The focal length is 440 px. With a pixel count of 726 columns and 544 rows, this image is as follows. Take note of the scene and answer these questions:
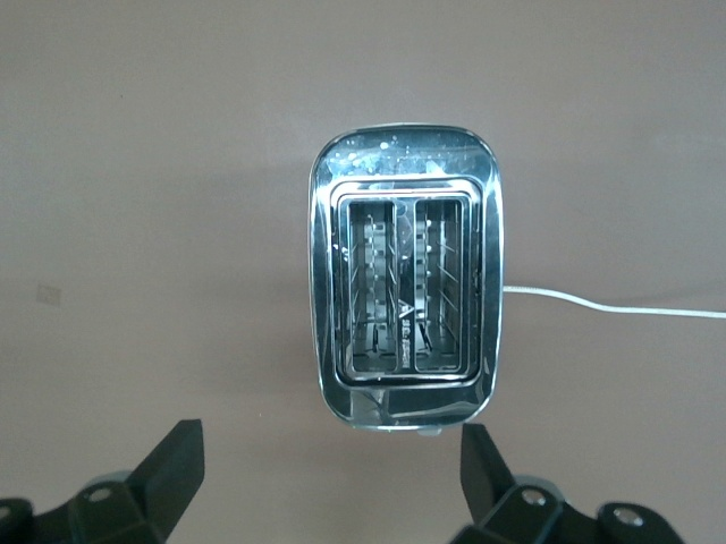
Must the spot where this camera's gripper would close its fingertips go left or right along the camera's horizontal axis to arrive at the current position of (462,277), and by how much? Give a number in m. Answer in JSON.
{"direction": "right", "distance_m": 0.089}

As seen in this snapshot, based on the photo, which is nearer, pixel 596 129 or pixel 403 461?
pixel 596 129

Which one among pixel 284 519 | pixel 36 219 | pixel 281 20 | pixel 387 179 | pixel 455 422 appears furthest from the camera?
pixel 284 519

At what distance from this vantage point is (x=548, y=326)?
1.770ft

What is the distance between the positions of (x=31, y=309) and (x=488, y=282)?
552 mm

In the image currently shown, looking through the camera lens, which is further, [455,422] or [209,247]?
[209,247]

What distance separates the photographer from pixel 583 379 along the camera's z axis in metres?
0.548

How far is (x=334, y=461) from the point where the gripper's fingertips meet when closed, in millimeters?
446

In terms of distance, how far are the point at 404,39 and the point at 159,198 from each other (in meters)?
0.342

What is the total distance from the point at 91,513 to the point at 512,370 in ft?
1.693

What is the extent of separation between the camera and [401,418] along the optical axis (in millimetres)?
366

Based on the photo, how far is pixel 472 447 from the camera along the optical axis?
0.133 meters

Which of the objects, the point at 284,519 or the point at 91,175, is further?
the point at 284,519

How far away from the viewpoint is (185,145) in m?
0.514

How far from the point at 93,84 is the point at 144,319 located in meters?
0.283

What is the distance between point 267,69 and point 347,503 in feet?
1.808

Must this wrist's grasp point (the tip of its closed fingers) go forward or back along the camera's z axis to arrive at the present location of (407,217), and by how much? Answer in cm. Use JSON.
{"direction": "forward", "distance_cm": 18.0}

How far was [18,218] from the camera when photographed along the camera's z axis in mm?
528

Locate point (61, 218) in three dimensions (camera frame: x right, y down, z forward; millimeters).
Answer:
(-369, -68, 527)

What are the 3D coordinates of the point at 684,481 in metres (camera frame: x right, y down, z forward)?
(0.414, 0.269, 0.565)

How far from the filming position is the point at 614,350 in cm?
54.3

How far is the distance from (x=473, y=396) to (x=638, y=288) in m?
0.306

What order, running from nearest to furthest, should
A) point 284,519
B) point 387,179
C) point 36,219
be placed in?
point 387,179 < point 36,219 < point 284,519

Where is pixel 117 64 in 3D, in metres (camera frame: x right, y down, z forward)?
(-0.287, -0.243, 0.502)

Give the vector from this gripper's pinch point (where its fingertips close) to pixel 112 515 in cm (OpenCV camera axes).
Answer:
(-4.7, -0.5, -6.5)

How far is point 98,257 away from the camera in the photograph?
534mm

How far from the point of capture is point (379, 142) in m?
0.336
